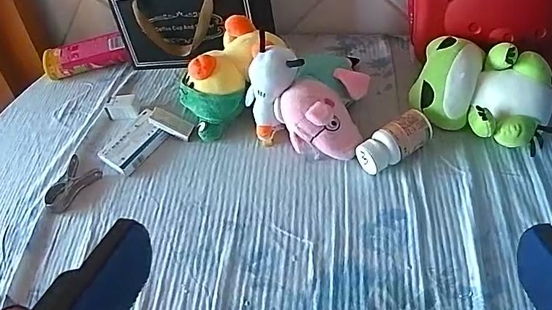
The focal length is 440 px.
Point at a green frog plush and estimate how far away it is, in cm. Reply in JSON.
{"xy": [483, 88], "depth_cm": 60.4}
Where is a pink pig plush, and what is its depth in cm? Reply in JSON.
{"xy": [317, 117], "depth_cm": 58.0}
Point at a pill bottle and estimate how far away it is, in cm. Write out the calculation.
Pixel: (393, 142)
Opposite edges: (359, 165), (427, 120)
Size in pixels = sqrt((427 - 359)^2 + (165 - 120)^2) = 82 px
Actual size: about 11.2 cm
Depth = focal length * actual size / size in pixels = 440 * 11.2 / 82 = 60.1 cm
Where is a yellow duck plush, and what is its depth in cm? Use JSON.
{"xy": [216, 81], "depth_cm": 64.4}
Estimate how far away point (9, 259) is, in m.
0.508
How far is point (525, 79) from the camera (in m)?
0.579
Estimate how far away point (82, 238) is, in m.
0.543
